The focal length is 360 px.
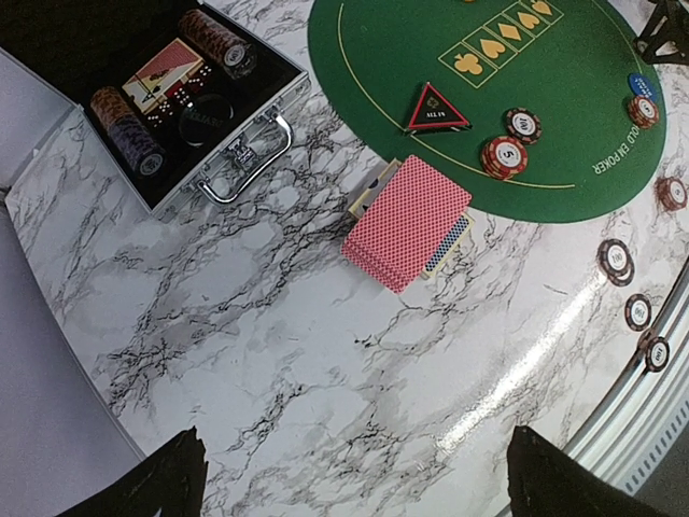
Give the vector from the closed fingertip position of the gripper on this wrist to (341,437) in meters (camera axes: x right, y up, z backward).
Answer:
(-0.009, -0.099, -0.205)

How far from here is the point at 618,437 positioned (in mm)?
281

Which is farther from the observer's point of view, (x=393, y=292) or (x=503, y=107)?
(x=503, y=107)

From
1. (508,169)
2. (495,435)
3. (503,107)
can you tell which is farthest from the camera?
(503,107)

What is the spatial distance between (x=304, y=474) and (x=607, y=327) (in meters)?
0.327

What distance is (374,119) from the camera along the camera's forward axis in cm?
34.0

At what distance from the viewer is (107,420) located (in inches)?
12.05

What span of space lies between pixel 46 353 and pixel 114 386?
99mm

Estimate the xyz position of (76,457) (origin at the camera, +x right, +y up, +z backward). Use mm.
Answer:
(-269, -187, -252)

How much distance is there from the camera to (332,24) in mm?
363

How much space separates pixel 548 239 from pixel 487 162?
9.6cm

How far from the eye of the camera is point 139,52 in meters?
0.332

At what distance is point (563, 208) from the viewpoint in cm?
31.8

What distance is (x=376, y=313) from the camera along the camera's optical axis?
1.027 ft

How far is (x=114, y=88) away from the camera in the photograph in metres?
0.330

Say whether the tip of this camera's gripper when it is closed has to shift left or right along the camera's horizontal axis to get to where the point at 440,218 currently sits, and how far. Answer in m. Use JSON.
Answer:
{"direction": "right", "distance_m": 0.072}

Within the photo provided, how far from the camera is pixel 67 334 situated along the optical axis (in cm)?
32.3

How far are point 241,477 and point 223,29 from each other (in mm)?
464

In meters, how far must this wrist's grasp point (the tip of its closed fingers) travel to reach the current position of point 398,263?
0.200

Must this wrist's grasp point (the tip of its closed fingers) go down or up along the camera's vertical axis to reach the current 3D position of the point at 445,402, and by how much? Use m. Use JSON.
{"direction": "down", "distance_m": 0.067}

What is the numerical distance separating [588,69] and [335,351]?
0.448m

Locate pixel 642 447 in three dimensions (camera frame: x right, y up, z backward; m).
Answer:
(0.320, -0.200, -0.276)

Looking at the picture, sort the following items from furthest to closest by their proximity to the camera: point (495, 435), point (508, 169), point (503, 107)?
point (503, 107)
point (508, 169)
point (495, 435)

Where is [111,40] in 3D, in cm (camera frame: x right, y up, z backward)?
(-27.1, 25.5, -29.4)

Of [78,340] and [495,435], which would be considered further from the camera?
[78,340]

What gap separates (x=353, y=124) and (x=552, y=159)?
0.209m
